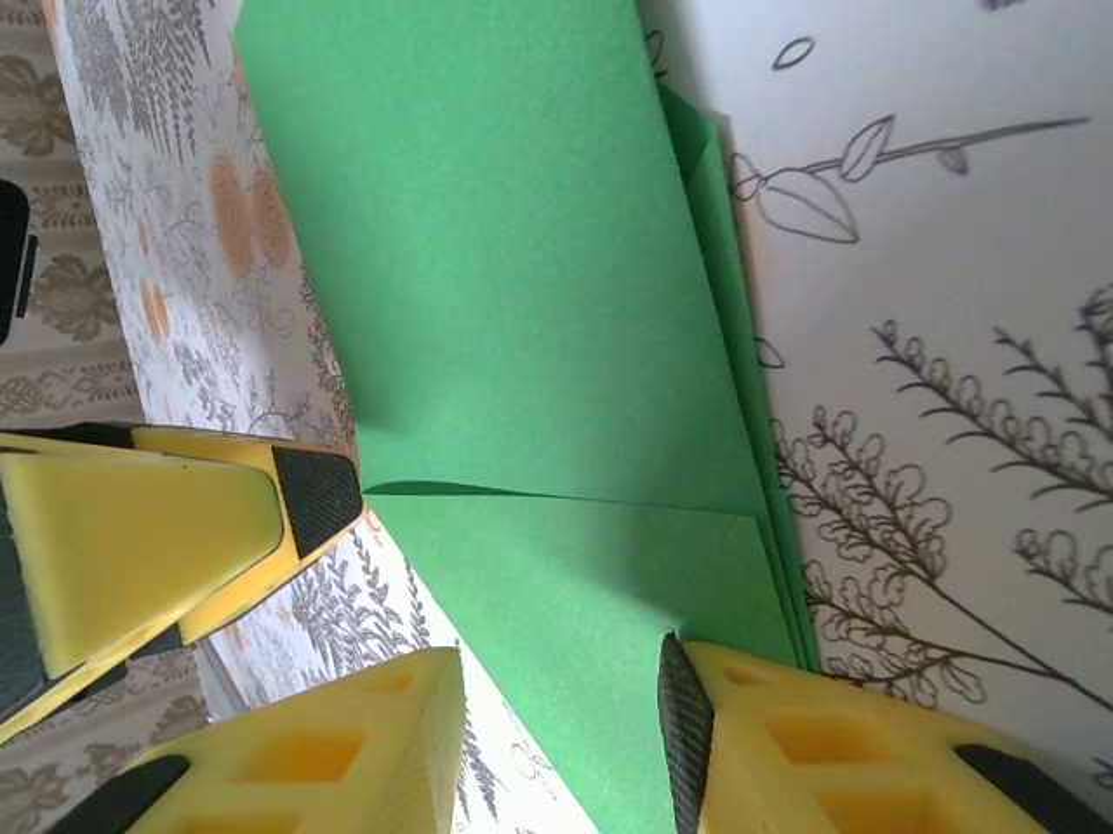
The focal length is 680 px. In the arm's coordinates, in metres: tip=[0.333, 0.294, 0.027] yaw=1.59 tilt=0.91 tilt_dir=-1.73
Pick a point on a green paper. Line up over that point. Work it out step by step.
Green paper: at (566, 591)
Spot straight below the gripper: (639, 637)
Offset right in the image ≈ -0.016 m
Offset up in the image ≈ 0.000 m
Image right, in the arm's axes = (cos(yaw), sin(yaw)) = (cos(1.59), sin(1.59)) = (-0.019, 1.000)
Image up, in the arm's axes = (-sin(yaw), cos(yaw)) = (-1.000, -0.019)
Move = offset right × image right + offset up × image up = -0.016 × (-0.019, 1.000) + 0.000 × (-1.000, -0.019) = (0.000, -0.016) m
New position = tip + move = (0.333, 0.294) + (0.000, -0.016) = (0.333, 0.278) m
Distance to move = √(0.000² + (-0.016)²) = 0.016 m
Lined up to begin with (within 0.02 m)? 0.016 < 0.02, so yes
